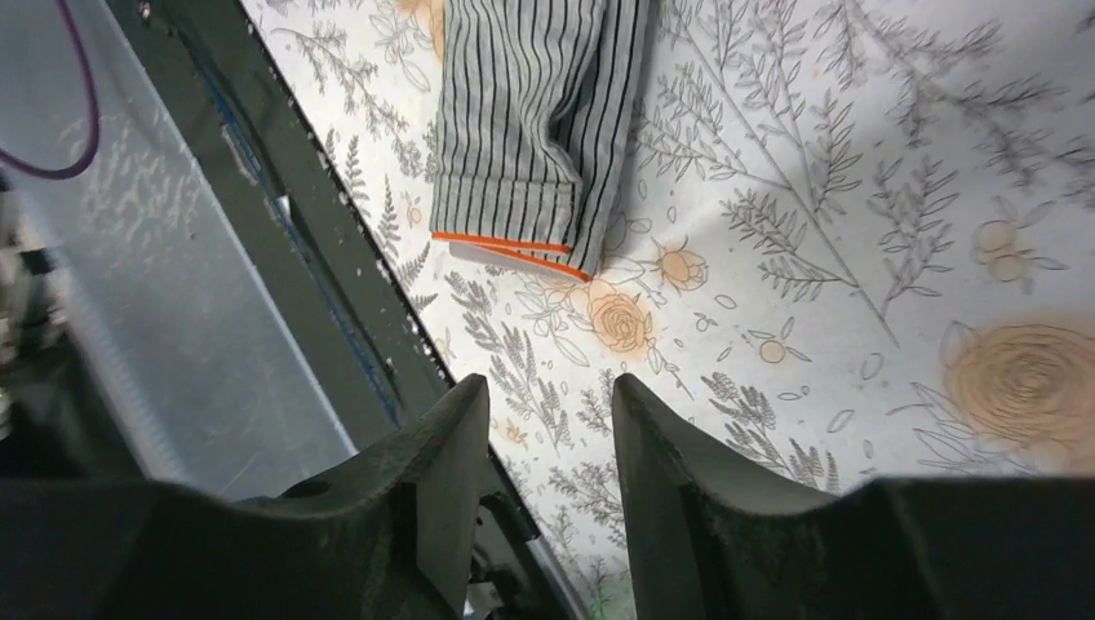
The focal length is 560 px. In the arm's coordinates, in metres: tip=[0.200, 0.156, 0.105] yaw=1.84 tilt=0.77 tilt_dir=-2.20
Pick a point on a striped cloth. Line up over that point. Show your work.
Striped cloth: pixel (545, 54)
Where the gripper would land: (674, 300)
Offset right in the picture ≈ -0.048 m
Offset up in the picture ≈ 0.094 m
Picture right, in the arm's axes = (cos(yaw), sin(yaw)) = (cos(1.84), sin(1.84)) = (-0.266, 0.964)
Picture up, in the arm's axes = (-sin(yaw), cos(yaw)) = (-0.964, -0.266)
Move = offset right × picture right + offset up × picture up = -0.048 × (-0.266, 0.964) + 0.094 × (-0.964, -0.266) = (-0.078, -0.071) m
New position = tip + move = (0.200, 0.156) + (-0.078, -0.071) = (0.122, 0.085) m
Length of the move = √((-0.078)² + (-0.071)²) = 0.105 m
Lined up to begin with (within 0.02 m)? 0.105 ≥ 0.02, so no
